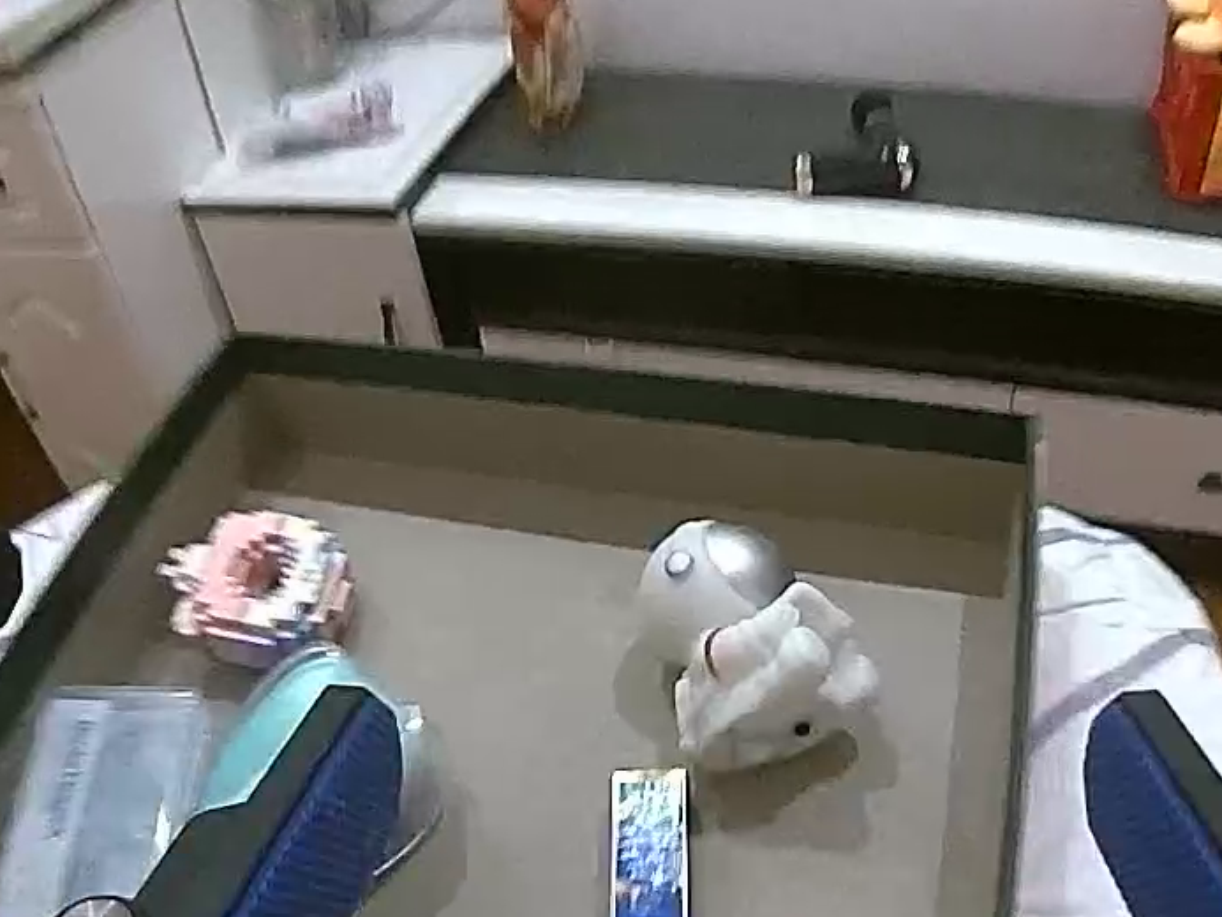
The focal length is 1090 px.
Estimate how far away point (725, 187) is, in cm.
110.8
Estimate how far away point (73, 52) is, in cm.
91.6
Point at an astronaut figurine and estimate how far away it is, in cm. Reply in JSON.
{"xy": [771, 669], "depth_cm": 26.3}
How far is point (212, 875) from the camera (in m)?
0.078
